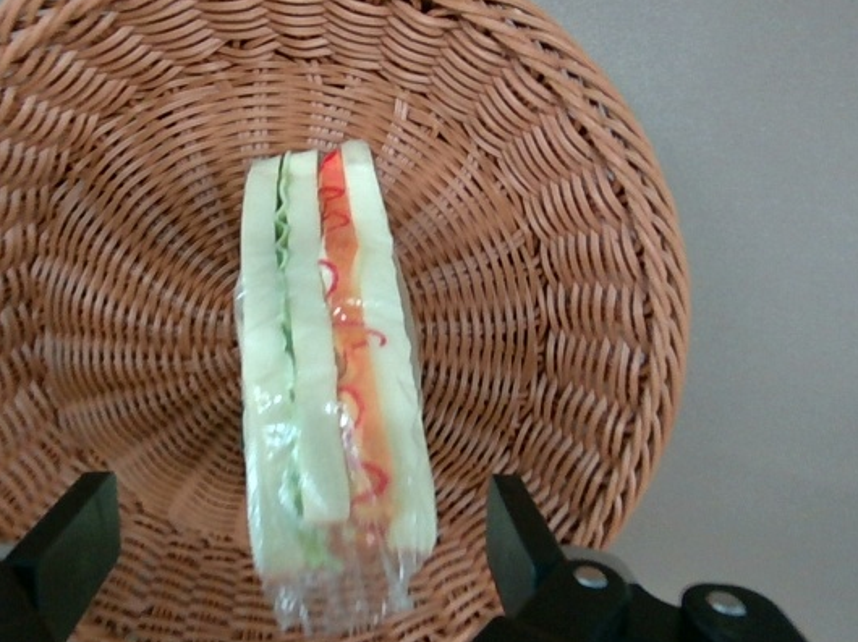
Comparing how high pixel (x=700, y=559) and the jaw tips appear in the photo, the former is lower.
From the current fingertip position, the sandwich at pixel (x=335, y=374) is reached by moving 1 cm right, 2 cm up and 2 cm forward.
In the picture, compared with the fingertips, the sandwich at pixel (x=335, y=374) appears higher.
